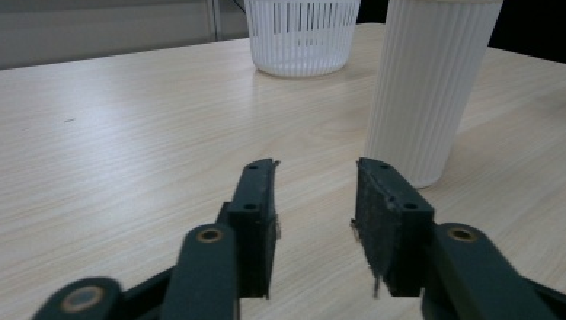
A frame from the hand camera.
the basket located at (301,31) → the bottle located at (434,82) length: 21 centimetres.
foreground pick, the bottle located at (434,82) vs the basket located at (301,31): The bottle.
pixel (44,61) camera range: 128 centimetres.
